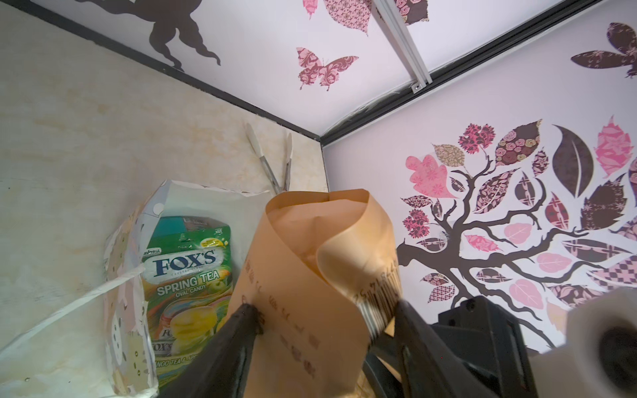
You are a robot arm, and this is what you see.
**If this photo were printed on thin paper and viewed from the printed side, on which side would the green-and-yellow packet at (186,275) be: right or left?**
left

**After mirroring the image top-to-bottom, on which side of the gripper, right or left, would the green-and-yellow packet at (186,275) sit?**
left

**Should a stitched panorama frame go on the left or right edge to reveal more space on the side of the gripper opposite the teal packet at (173,226)?**
right

**After a horizontal flip of this photo, the gripper would be on which side of the teal packet at (173,226): right or left?**
left

